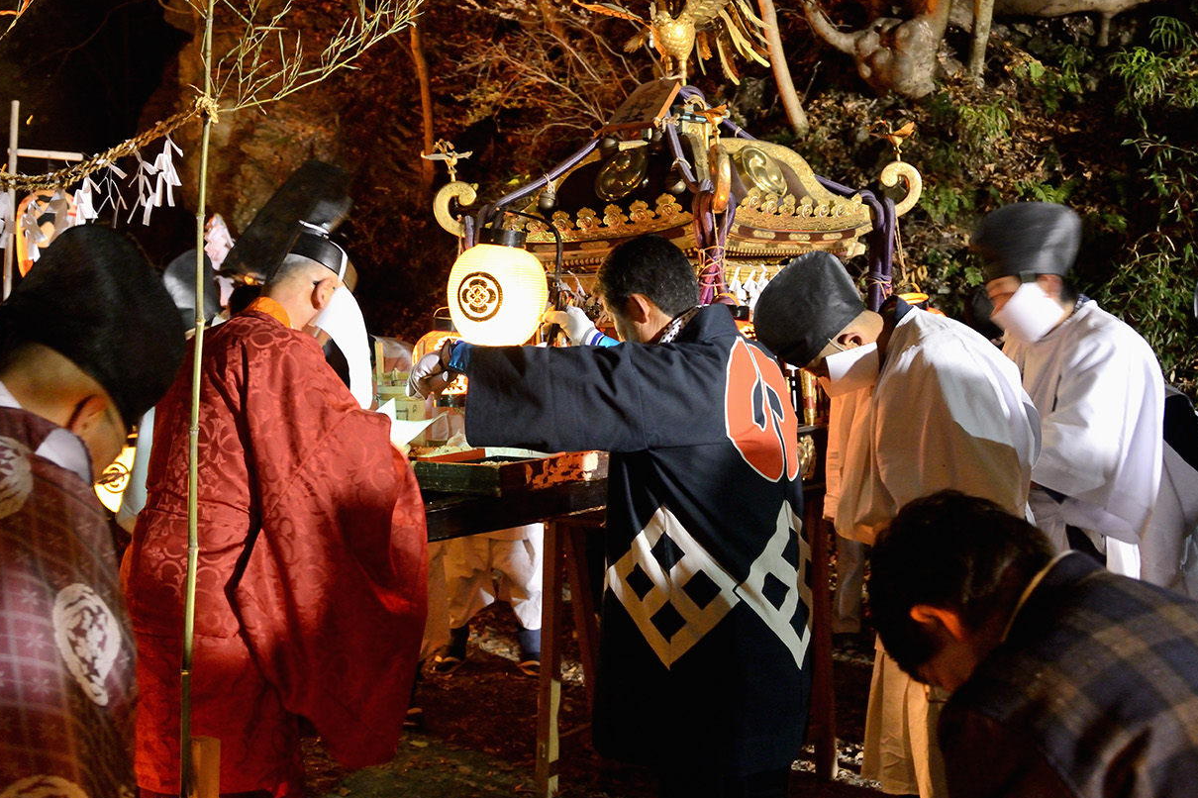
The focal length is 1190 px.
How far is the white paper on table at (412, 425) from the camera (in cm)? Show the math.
Opposite edges: (428, 402), (391, 441)
Real size: about 24.2 cm
Size in the image = sqrt((428 - 391)^2 + (441 - 402)^2) = 54 px
Distance from the camera = focal length * real size / size in the image = 1190 * 24.2 / 54 = 533.3 cm
